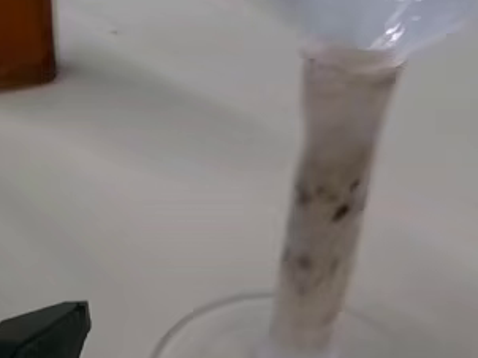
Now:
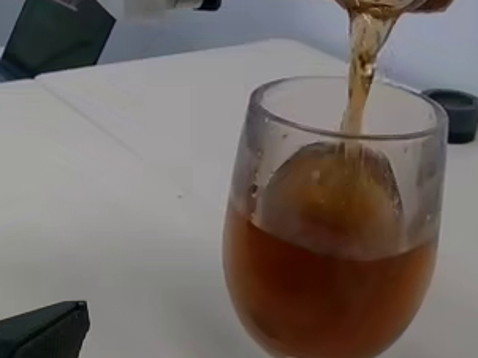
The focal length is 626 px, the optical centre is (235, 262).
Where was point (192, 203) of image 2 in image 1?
[132, 27]
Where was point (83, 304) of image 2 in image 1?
on the gripper
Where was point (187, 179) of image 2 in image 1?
[128, 6]
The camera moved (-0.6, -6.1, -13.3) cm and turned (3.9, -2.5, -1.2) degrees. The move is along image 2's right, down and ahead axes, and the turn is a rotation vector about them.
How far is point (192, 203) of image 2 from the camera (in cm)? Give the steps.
In image 1: (132, 27)
Lens distortion: small
With the camera's turn undone = (132, 27) rotated by (-3.9, 2.5, 1.2) degrees = (166, 74)
Disparity in y = 74 - 203 = -129 px
Pixels from centre = 74 - 262 = -188 px
Depth = (focal length * move down - pixels from centre * move ahead) / disparity = (626 * (-6.1) - (-188) * (-13.3)) / (-129) = (-3818.6 - 2500.4) / (-129) = -6319 / (-129) = 49.0 cm
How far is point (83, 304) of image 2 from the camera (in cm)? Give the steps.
In image 1: it moves with the camera, so can't triangulate
Depth by eye: about 9.8 cm
